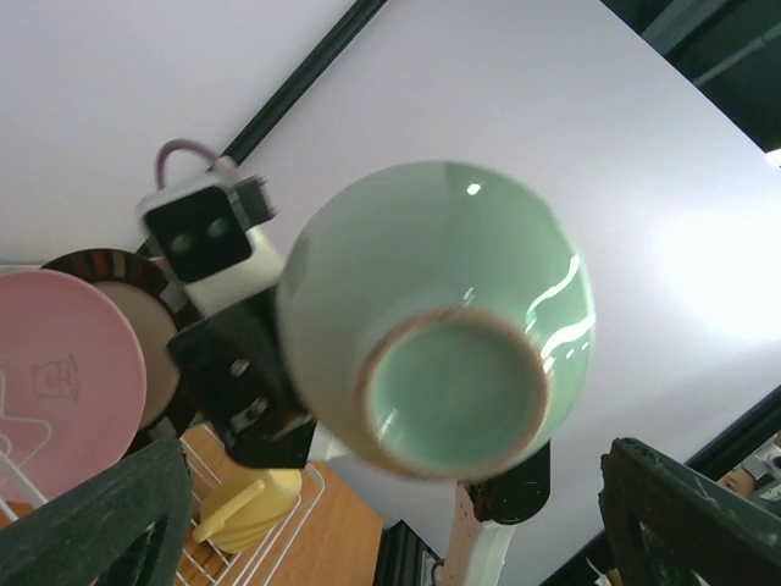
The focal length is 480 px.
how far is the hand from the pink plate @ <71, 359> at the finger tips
Roughly 442mm.

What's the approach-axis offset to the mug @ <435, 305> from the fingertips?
Close to 39mm.

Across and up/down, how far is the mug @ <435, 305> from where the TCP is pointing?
11mm right and 17mm up to line up with the mug @ <435, 305>.

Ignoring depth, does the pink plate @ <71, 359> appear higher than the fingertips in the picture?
Yes.

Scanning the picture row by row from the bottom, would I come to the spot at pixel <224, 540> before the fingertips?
Yes.

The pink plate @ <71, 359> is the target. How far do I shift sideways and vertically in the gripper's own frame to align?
The alignment correction needed for the pink plate @ <71, 359> in the gripper's frame is 291mm left and 162mm down.

